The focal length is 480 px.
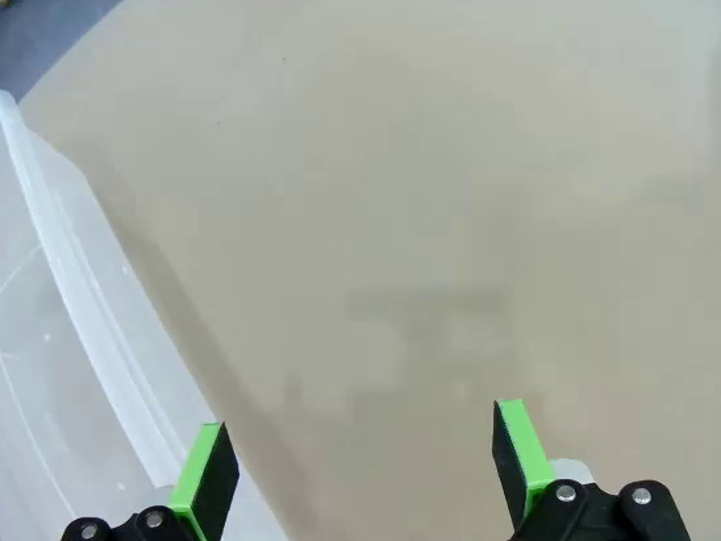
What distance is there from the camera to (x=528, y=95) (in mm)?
253

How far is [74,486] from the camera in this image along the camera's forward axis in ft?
0.848

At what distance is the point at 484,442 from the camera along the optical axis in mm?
230

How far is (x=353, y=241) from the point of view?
25.4 cm

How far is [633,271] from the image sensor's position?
0.232 meters

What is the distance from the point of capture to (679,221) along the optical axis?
0.758 feet

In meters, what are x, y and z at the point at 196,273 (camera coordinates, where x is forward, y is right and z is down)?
(0.264, -0.094, 0.001)

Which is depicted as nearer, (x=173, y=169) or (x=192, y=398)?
(x=192, y=398)

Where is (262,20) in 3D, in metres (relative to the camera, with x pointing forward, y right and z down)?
(0.284, -0.064, -0.167)

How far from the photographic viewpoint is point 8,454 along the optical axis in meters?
0.268

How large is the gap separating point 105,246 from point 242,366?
105 millimetres

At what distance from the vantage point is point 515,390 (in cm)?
23.2

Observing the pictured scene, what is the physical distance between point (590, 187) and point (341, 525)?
229 mm

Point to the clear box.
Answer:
[17,360]

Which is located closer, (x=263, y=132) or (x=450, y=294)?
(x=450, y=294)

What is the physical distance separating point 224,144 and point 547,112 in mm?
191

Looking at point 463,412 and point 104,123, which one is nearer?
point 463,412

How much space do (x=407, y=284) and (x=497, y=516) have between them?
13.4 centimetres
